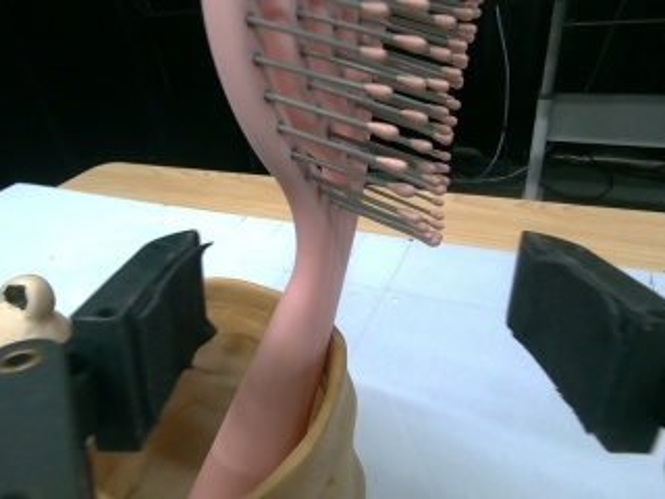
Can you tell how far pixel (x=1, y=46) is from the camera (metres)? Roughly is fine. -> Roughly 0.99m.
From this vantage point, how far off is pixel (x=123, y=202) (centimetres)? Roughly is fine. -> Roughly 36cm.
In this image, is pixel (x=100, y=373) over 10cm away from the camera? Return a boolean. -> False
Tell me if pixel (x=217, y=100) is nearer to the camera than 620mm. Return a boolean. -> False
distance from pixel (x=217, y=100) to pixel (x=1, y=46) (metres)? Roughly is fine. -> Roughly 0.55m.
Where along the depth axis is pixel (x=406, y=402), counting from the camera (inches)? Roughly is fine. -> Roughly 7in.
